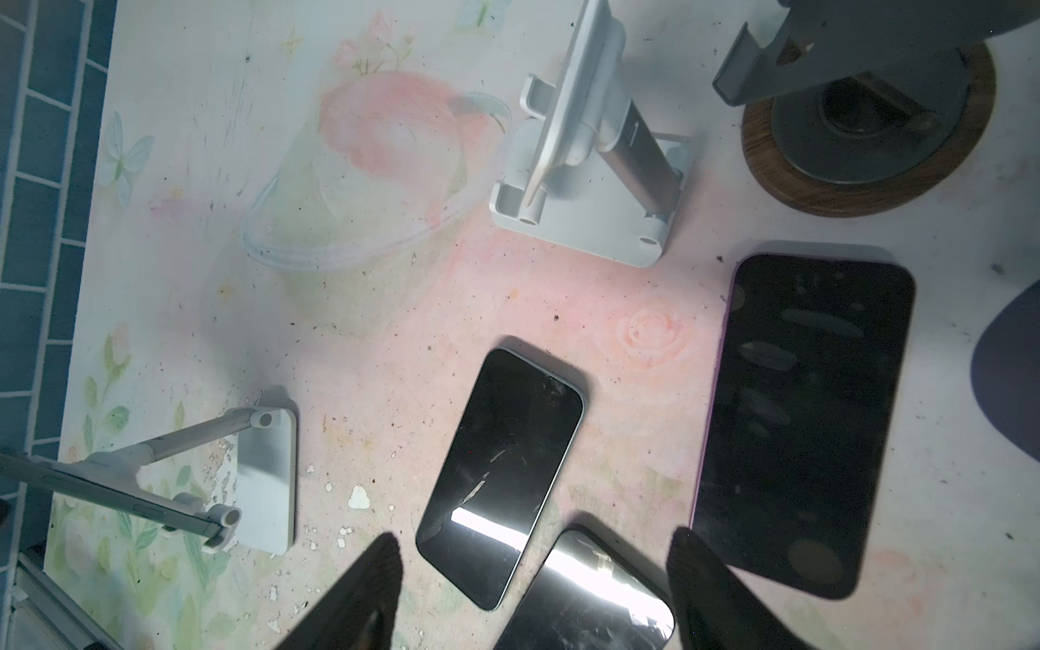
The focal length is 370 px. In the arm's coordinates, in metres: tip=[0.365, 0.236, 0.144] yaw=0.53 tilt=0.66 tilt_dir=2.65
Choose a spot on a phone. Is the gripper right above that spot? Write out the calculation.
Phone: pixel (525, 409)
Spot straight below the gripper: (609, 451)
Gap right in the picture: about -0.049 m
Gap up in the picture: about 0.022 m
Picture right, in the arm's axes = (cos(yaw), sin(yaw)) = (cos(0.53), sin(0.53)) = (0.863, 0.506)
Picture up, in the arm's axes = (-sin(yaw), cos(yaw)) = (-0.506, 0.863)
Move = gap right * picture right + gap up * picture up = -0.049 * (0.863, 0.506) + 0.022 * (-0.506, 0.863) = (-0.053, -0.006) m
Target = tip + move = (0.365, 0.236) + (-0.053, -0.006) = (0.312, 0.230) m
Length of the move = sqrt((-0.053)^2 + (-0.006)^2) = 0.053 m
Lined up (within 0.02 m)? 0.053 >= 0.02, so no
